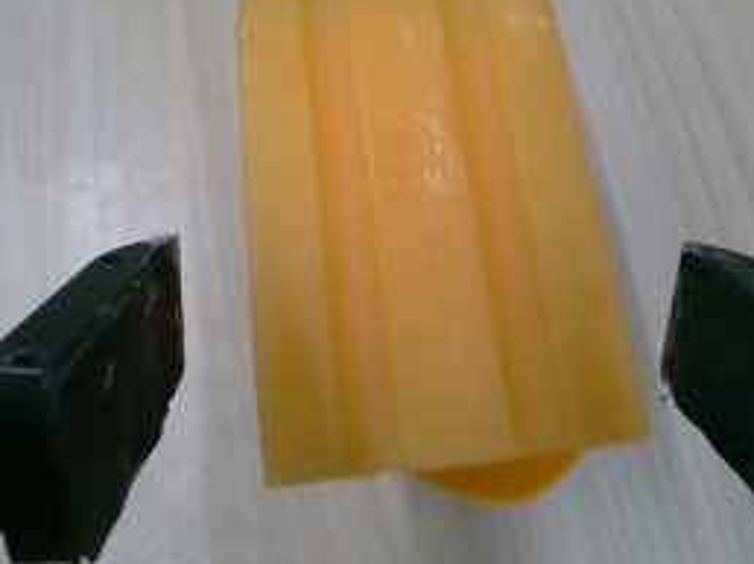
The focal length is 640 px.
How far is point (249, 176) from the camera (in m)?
0.129
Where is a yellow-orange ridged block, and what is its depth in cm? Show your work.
Location: (442, 340)
Edges: (250, 251), (600, 220)
Apparent span = sqrt((600 - 250)^2 + (251 - 220)^2) = 351 px
True span: about 7.0 cm
Depth = focal length * true span / apparent span = 640 * 7.0 / 351 = 12.8 cm
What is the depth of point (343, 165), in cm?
13.0
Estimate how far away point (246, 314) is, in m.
0.208
